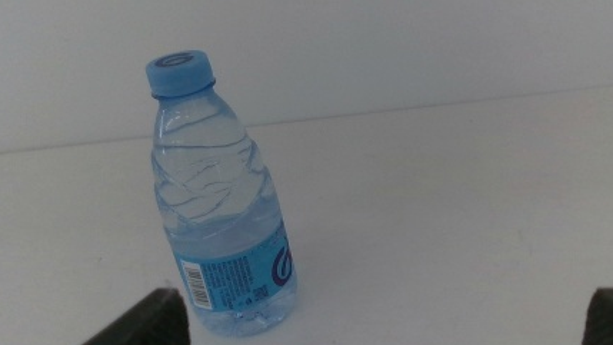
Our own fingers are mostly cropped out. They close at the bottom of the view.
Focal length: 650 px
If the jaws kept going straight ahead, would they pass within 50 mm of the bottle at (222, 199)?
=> no
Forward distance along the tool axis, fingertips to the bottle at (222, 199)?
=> approximately 214 mm
